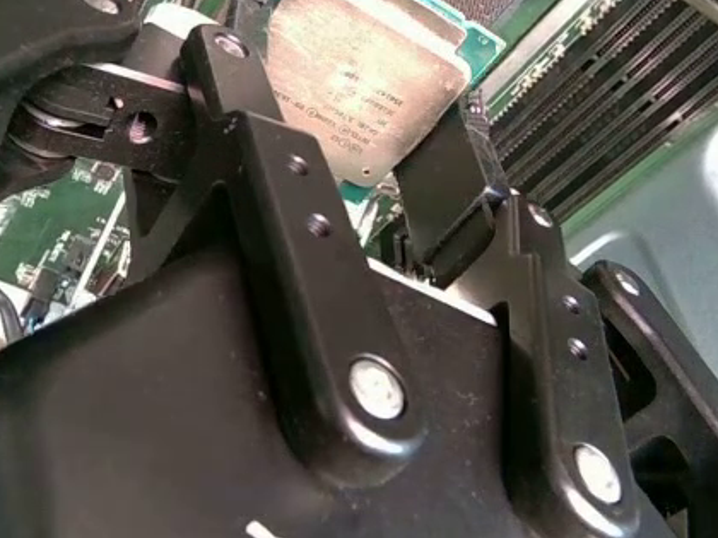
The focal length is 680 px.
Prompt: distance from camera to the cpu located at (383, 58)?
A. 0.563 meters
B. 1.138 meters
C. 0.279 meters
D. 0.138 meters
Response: D

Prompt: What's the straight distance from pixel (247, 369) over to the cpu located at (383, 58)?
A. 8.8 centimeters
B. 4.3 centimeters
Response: A

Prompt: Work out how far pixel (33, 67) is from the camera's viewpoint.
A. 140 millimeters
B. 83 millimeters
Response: B

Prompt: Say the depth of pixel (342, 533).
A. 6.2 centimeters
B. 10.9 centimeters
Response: A

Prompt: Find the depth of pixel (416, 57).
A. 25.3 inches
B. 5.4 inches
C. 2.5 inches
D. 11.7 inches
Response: B

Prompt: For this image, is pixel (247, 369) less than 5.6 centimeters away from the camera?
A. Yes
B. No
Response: B

